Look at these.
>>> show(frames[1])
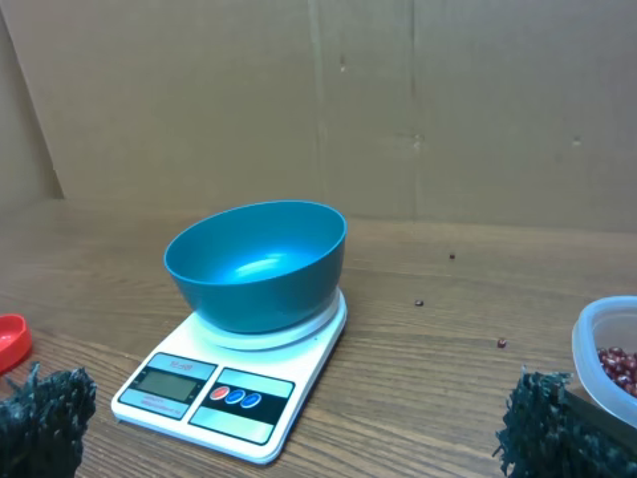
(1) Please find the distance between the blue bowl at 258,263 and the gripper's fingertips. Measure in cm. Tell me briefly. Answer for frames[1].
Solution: Looks like 38.0cm.
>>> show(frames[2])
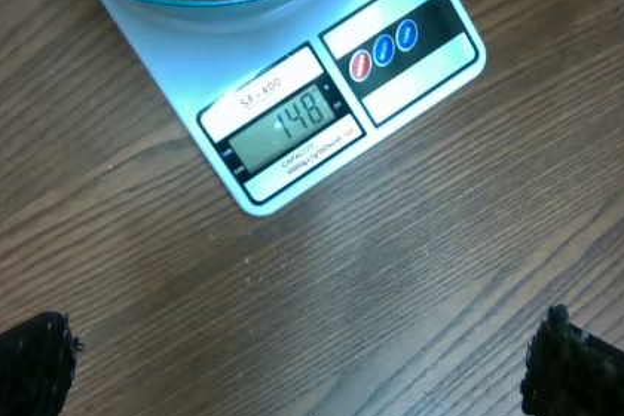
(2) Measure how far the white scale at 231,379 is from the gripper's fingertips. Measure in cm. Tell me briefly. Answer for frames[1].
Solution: The gap is 27.5cm.
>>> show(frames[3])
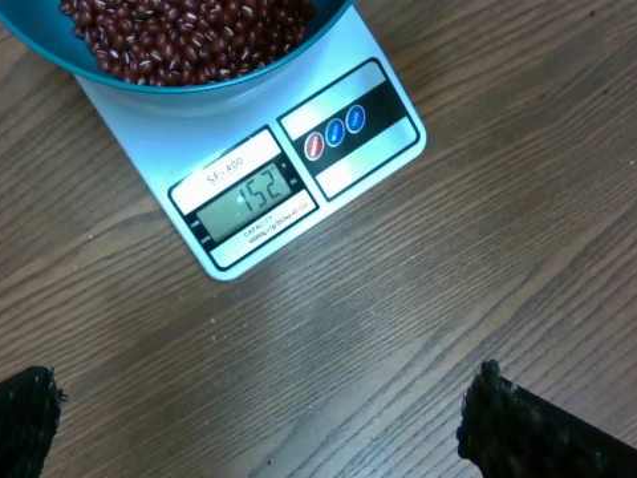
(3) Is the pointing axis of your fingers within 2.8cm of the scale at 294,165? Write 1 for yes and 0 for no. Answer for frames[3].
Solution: 1
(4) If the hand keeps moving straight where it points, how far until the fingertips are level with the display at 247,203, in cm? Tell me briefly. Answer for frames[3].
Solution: About 16.1cm, forward only.
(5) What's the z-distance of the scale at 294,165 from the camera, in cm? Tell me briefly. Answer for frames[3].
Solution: 24.6cm.
